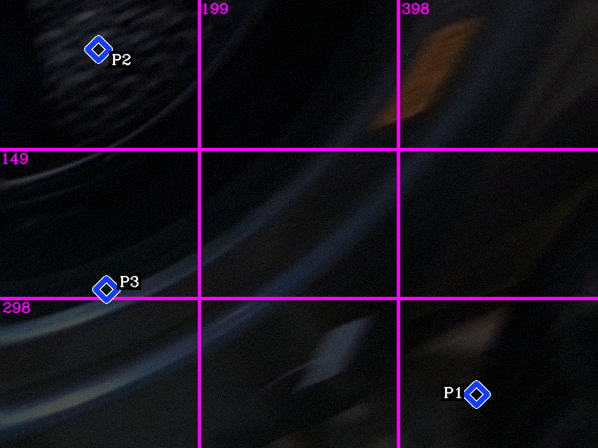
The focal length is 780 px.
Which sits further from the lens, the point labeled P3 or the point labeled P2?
the point labeled P2
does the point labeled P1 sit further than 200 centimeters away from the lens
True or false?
false
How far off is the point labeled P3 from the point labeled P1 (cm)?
50.2 centimeters
